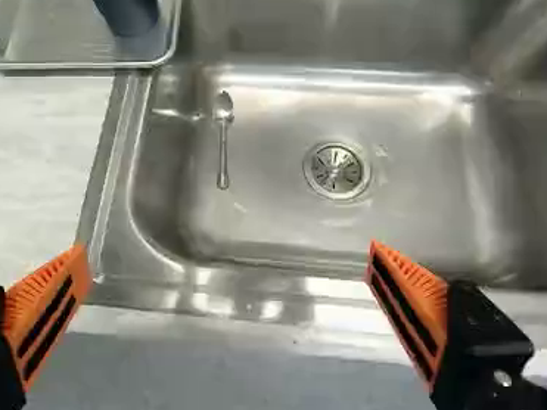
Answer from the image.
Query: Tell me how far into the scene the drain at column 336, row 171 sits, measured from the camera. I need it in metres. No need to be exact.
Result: 0.58 m
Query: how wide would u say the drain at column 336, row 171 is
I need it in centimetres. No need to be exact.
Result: 10 cm
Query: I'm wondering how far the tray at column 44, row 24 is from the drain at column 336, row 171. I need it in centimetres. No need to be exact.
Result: 47 cm
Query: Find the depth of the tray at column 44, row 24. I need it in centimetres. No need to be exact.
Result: 45 cm
